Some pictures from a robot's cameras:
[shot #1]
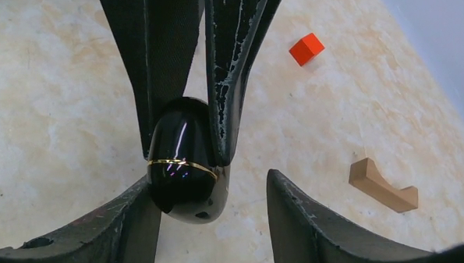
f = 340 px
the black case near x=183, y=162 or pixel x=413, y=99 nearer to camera Should be the black case near x=183, y=162.
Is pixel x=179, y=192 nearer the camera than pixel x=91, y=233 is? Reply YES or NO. NO
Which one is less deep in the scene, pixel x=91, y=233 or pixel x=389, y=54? Going with pixel x=91, y=233.
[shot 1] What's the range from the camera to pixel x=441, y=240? 40.0 centimeters or so.
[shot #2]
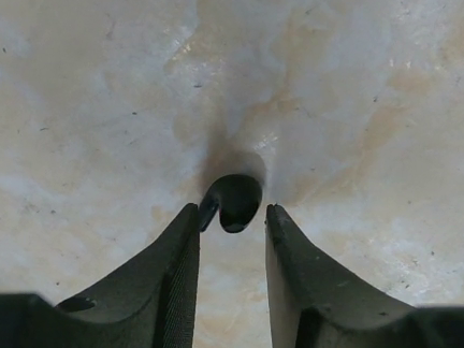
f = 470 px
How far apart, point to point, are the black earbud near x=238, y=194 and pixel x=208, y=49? Close to 4.8 centimeters.
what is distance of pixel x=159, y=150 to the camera Somewhere near 15.0 centimeters.
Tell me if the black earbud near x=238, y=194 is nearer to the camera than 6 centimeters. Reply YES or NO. NO
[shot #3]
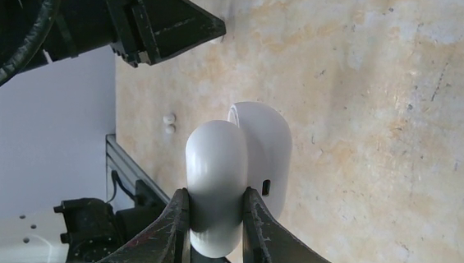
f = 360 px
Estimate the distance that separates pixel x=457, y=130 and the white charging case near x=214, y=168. I'd say 14.7 centimeters.
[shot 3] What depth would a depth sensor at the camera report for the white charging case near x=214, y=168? Its depth is about 12.6 centimeters.
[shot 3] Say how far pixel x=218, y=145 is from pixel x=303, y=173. The distance is about 18.2 centimeters.
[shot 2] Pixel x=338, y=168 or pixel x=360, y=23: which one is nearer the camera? Should be pixel x=360, y=23.
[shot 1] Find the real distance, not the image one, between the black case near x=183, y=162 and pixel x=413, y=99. Around 47.8 centimeters, point to point.
